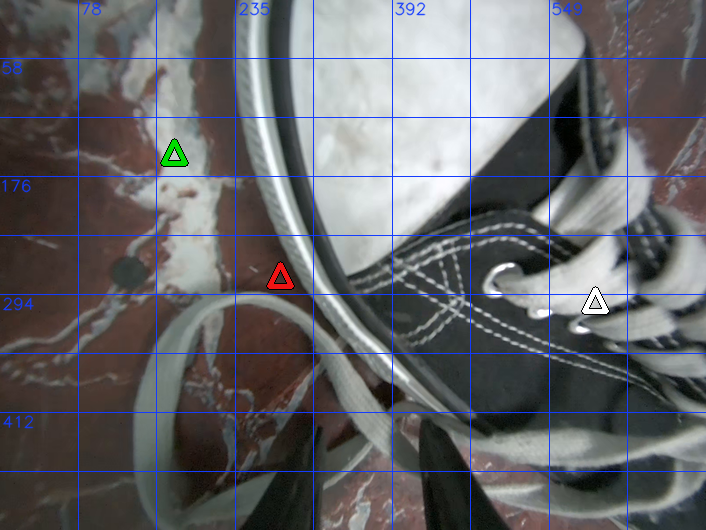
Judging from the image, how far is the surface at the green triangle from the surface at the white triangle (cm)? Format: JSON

{"result_cm": 11.2}

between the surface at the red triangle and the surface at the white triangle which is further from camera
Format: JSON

{"result": "surface at the red triangle"}

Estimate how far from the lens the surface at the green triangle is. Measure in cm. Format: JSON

{"result_cm": 8.2}

